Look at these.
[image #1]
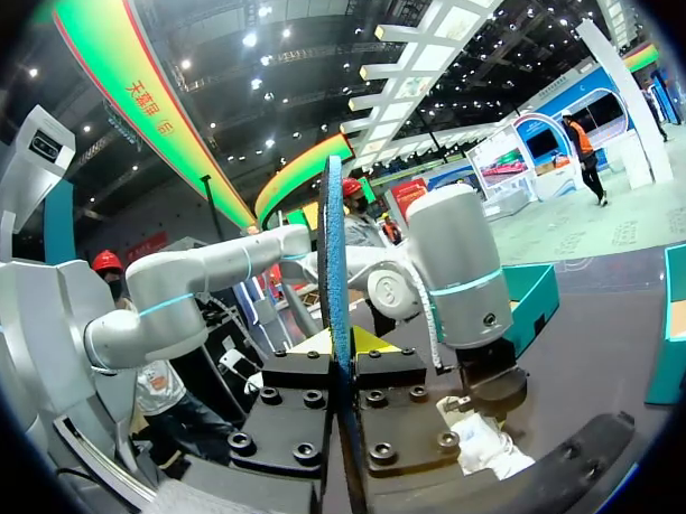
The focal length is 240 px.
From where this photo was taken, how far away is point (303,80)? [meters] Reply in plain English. 4.94 m from the camera.
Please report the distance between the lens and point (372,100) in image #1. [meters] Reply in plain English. The depth is 6.17 m.
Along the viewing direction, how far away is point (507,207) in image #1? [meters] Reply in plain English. Estimated at 5.11 m.
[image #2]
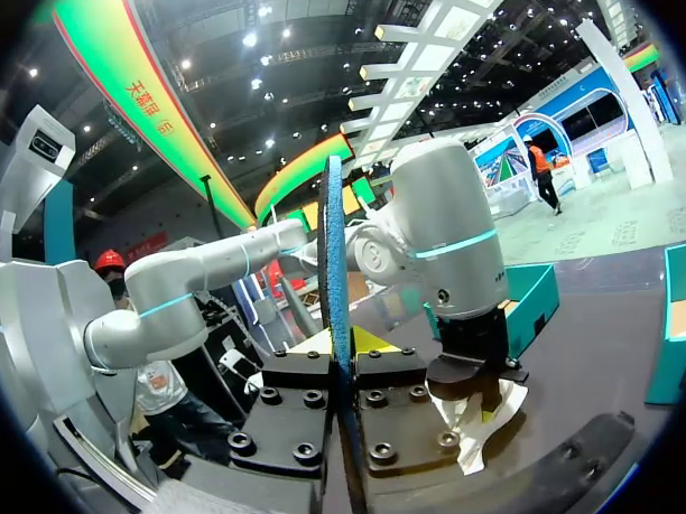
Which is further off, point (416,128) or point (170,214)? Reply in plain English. Point (416,128) is further away.
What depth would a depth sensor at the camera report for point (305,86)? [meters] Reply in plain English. Its depth is about 5.17 m.
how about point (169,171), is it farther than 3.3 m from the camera Yes
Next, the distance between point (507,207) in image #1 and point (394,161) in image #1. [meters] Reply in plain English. approx 4.55 m
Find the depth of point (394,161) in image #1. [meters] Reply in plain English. Approximately 8.19 m.
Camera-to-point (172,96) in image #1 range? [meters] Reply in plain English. Depth: 3.25 m.
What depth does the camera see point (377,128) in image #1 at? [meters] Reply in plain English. The camera is 7.49 m from point (377,128) in image #1.
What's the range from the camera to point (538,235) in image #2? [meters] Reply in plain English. The depth is 2.84 m.
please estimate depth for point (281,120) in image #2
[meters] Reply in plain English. The camera is 5.97 m from point (281,120) in image #2.
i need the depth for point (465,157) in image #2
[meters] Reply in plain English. 0.20 m or so.
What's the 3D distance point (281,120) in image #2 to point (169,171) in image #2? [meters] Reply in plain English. Best guess: 3.74 m.
